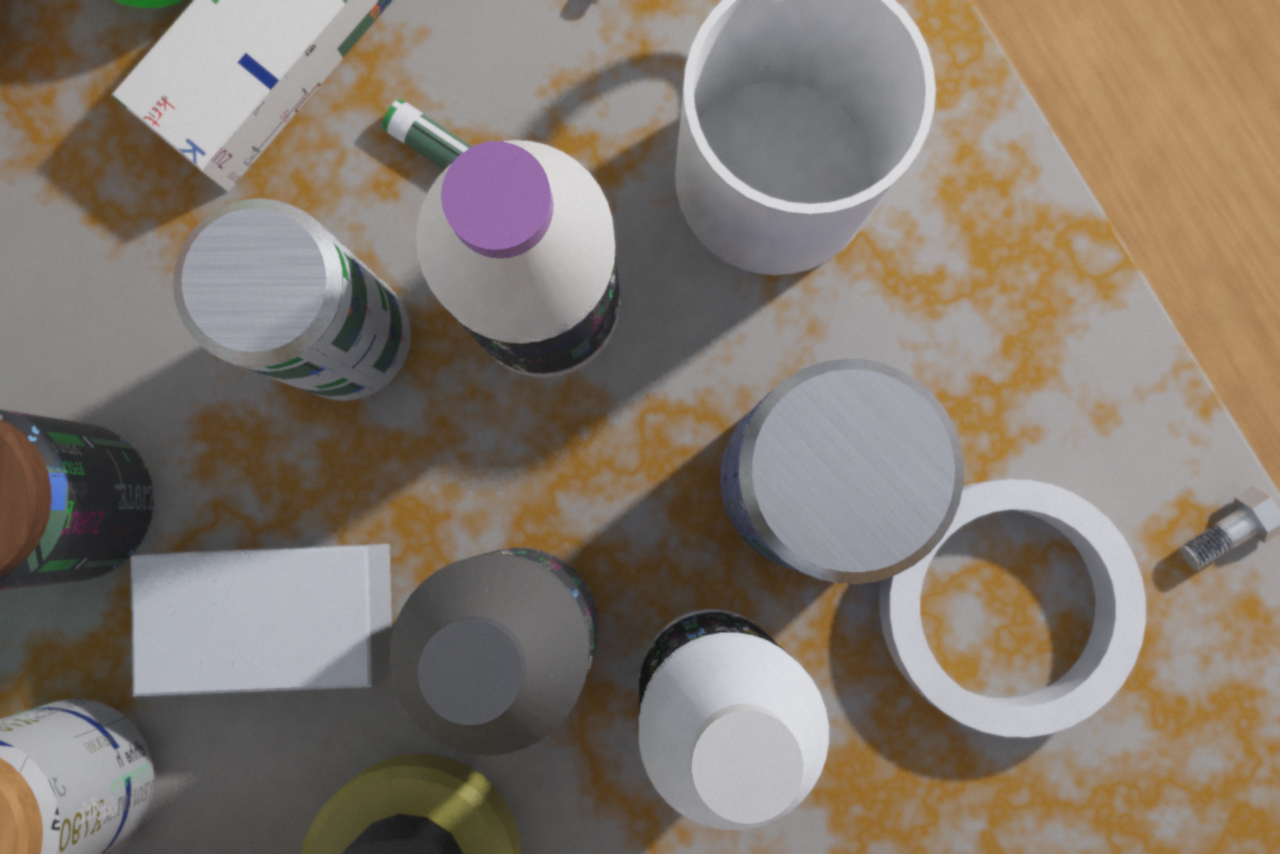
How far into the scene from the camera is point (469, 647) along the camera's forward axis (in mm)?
388

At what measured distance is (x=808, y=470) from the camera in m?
0.44

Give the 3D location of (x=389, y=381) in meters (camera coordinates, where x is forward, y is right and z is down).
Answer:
(0.545, -0.101, -0.018)

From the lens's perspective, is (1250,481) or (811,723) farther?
(1250,481)

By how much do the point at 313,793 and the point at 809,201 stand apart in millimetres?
312

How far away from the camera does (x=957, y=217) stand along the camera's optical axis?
1.824 ft

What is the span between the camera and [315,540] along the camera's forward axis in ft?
1.80

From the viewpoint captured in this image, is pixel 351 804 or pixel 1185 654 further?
pixel 1185 654

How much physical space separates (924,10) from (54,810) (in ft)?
1.47

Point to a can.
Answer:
[289,301]

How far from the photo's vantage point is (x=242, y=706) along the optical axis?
543mm

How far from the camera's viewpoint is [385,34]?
1.841 feet

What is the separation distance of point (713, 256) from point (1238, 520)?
23.3 cm

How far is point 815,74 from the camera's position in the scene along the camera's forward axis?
538 mm

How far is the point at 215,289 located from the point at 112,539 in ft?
0.46

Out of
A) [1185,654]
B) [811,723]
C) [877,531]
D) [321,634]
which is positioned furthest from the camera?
[1185,654]

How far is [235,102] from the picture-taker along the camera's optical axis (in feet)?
1.72

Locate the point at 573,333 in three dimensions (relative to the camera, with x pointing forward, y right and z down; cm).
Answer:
(45.5, -2.2, -3.1)
